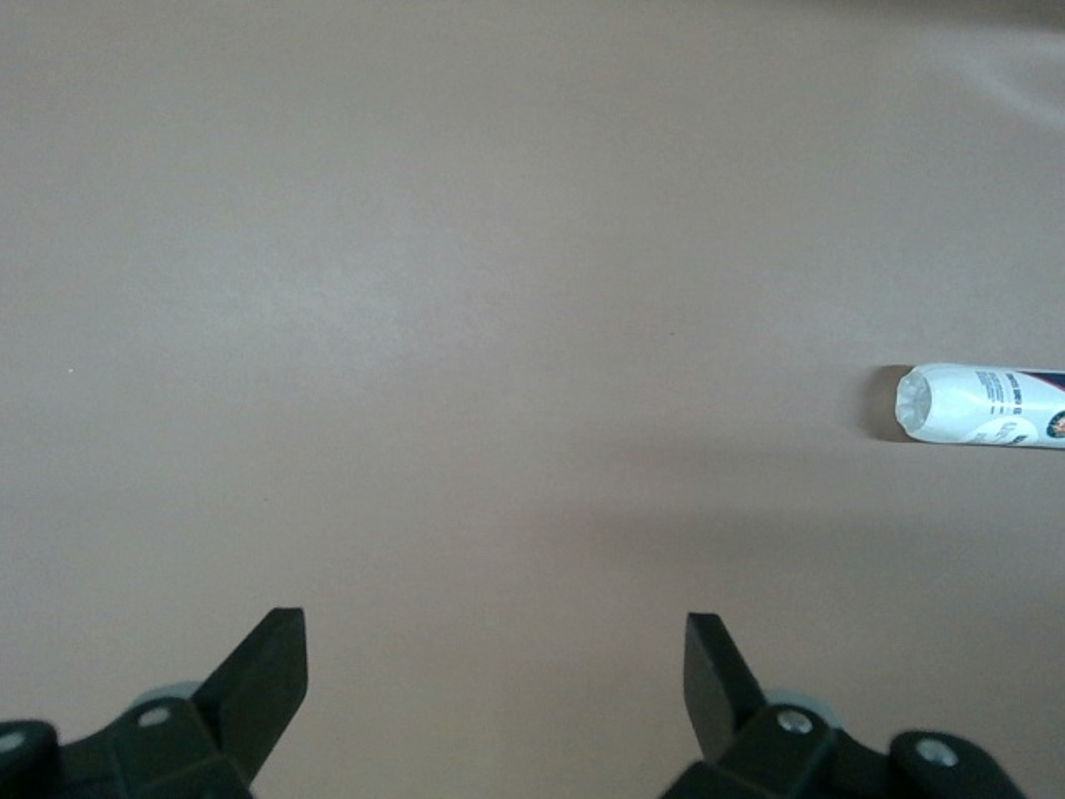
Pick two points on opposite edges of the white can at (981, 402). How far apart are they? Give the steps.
Actual size ≈ 7.2 cm
Edges: (979, 444), (983, 366)
Apparent size = √((983 − 979)² + (444 − 366)²) = 78 px
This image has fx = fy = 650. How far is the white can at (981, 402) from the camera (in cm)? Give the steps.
Depth = focal length × actual size ÷ apparent size = 650 × 7.2 ÷ 78 = 60.0 cm
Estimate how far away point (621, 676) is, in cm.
65.8
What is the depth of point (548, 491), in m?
0.64
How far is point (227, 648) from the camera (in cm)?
65.1
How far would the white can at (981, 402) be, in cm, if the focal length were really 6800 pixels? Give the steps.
Depth = focal length × actual size ÷ apparent size = 6800 × 7.2 ÷ 78 = 627.7 cm
